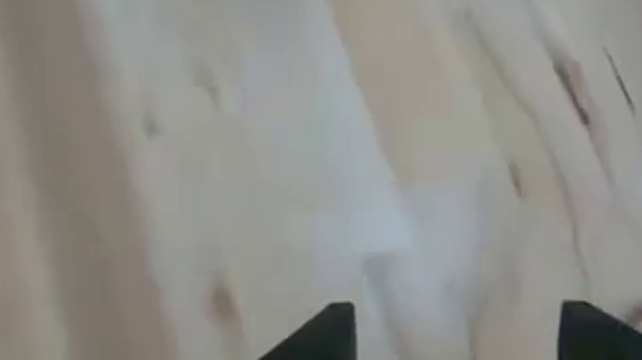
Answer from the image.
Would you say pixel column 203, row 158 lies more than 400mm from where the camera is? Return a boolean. False
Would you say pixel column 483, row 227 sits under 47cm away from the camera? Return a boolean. True
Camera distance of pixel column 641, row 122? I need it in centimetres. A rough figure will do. About 24cm from the camera.
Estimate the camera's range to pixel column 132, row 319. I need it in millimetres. Estimated at 233mm.
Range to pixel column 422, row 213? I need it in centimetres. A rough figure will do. That's 24cm.
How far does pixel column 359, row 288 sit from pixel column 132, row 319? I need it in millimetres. About 82mm apart.
